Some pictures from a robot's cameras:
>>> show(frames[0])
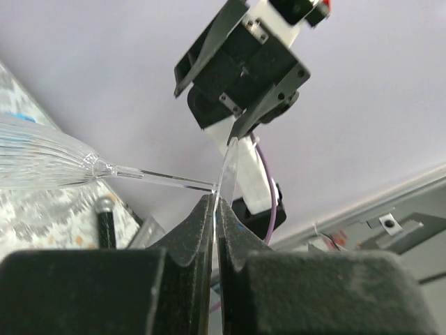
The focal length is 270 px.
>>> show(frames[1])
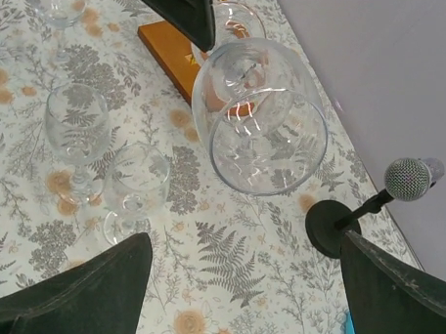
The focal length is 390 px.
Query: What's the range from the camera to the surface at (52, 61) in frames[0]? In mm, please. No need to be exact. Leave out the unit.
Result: 736
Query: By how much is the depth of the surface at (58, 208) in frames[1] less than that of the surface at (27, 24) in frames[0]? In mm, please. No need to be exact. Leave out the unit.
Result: 134
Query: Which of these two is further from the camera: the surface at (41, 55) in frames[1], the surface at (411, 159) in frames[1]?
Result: surface at (41, 55) in frames[1]
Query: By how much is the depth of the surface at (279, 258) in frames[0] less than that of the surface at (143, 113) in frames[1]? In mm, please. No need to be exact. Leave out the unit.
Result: 674
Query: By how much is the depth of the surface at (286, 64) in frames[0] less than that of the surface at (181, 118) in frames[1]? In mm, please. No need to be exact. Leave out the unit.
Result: 429
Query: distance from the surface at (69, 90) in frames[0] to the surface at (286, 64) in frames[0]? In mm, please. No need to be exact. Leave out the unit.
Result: 683
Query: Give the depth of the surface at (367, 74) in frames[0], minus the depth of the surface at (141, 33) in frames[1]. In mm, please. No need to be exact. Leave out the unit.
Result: -140
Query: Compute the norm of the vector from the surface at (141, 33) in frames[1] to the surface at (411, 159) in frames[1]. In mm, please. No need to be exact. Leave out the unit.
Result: 569
